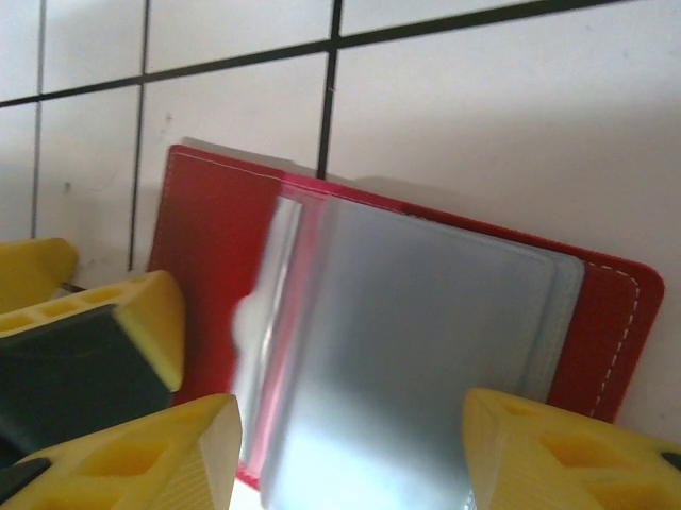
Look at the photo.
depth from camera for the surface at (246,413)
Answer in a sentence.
The surface at (246,413) sits 14.5 cm from the camera.

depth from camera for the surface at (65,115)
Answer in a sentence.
The surface at (65,115) sits 21.7 cm from the camera.

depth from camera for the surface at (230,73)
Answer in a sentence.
The surface at (230,73) sits 15.0 cm from the camera.

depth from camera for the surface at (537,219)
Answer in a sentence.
The surface at (537,219) sits 9.6 cm from the camera.

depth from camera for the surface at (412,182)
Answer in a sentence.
The surface at (412,182) sits 11.3 cm from the camera.

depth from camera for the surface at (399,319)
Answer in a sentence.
The surface at (399,319) sits 11.3 cm from the camera.

